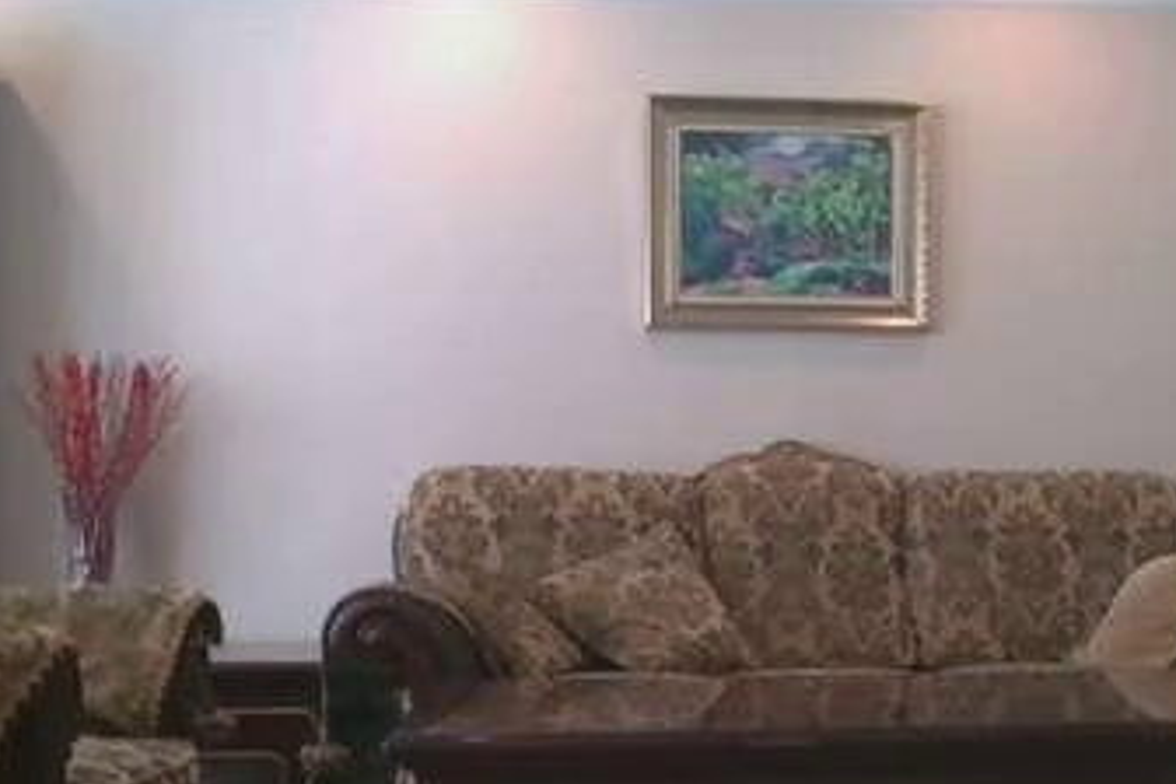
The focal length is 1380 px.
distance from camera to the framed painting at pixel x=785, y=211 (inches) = 153.2
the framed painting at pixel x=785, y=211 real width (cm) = 80.8
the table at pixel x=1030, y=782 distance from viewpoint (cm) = 175.2
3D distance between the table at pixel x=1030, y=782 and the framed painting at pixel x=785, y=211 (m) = 2.469
